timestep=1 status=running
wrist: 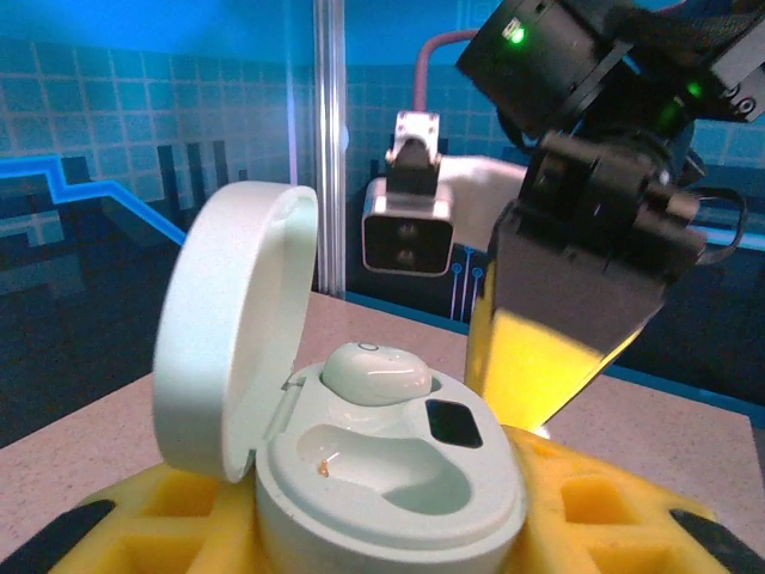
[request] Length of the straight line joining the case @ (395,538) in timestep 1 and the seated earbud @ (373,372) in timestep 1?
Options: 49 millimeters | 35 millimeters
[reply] 35 millimeters
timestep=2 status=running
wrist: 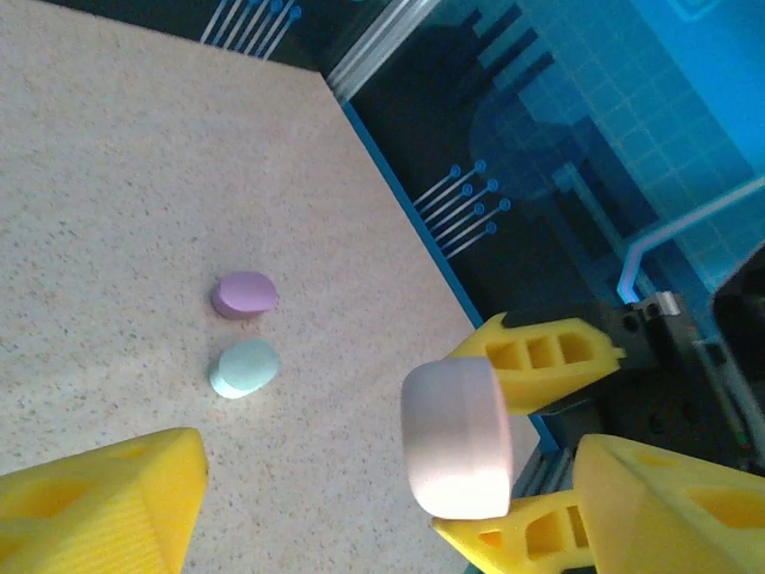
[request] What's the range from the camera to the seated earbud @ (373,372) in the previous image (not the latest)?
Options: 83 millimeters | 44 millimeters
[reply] 83 millimeters
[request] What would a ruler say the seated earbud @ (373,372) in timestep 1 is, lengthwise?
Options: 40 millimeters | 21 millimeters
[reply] 21 millimeters
